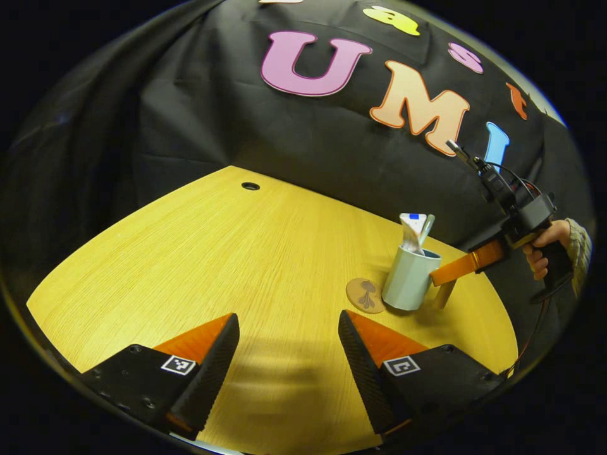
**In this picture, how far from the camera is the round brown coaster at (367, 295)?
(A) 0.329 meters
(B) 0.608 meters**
(A)

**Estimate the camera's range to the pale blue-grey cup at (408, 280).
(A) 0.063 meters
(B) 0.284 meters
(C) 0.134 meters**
(B)

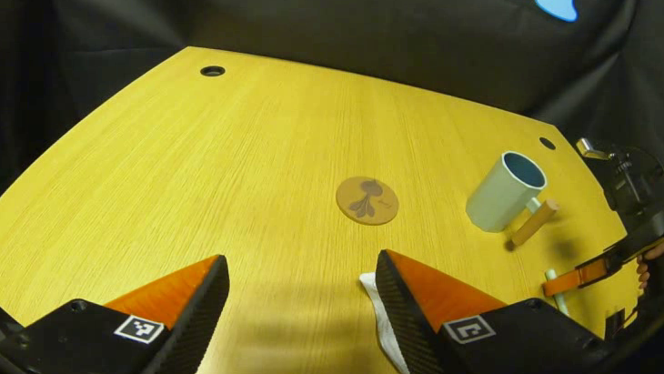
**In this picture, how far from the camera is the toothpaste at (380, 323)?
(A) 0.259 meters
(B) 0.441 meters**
(A)

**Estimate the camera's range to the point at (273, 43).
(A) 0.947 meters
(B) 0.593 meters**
(B)

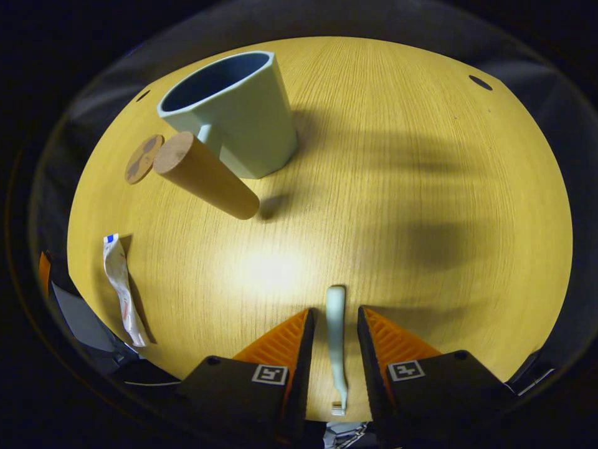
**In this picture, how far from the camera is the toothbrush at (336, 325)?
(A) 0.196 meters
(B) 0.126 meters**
(B)

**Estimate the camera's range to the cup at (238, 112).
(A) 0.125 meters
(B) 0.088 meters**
(B)

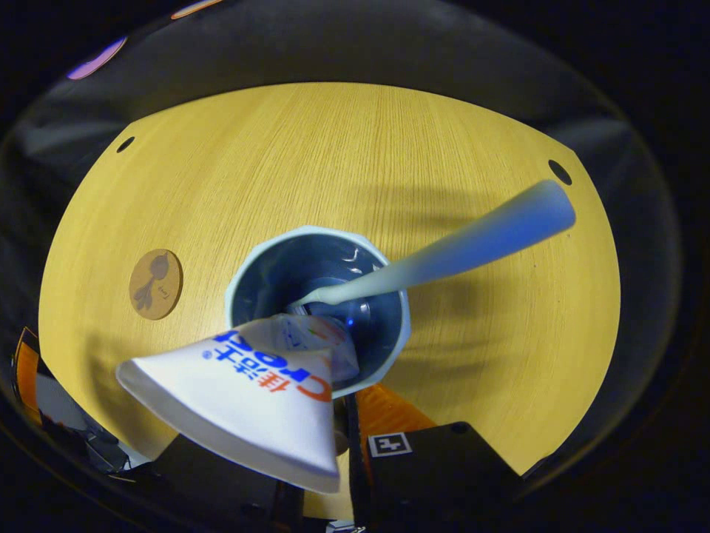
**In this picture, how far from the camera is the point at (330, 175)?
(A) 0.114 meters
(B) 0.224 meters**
(B)

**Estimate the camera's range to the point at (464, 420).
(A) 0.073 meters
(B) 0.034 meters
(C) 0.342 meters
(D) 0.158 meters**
(D)

